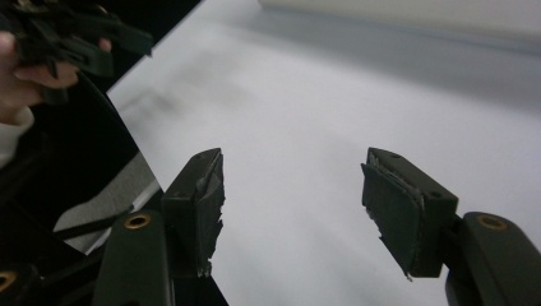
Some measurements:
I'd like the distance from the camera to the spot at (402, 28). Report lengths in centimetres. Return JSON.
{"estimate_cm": 25.4}

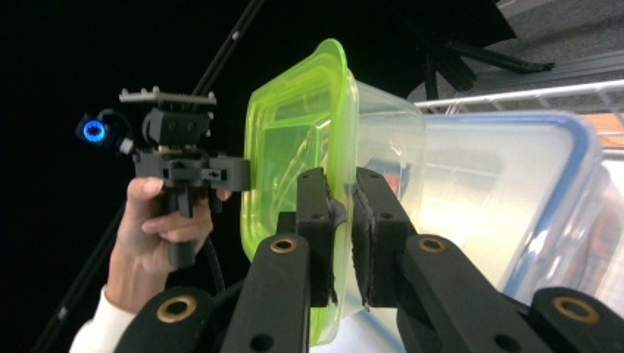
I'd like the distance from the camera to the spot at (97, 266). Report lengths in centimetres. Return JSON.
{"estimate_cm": 101.6}

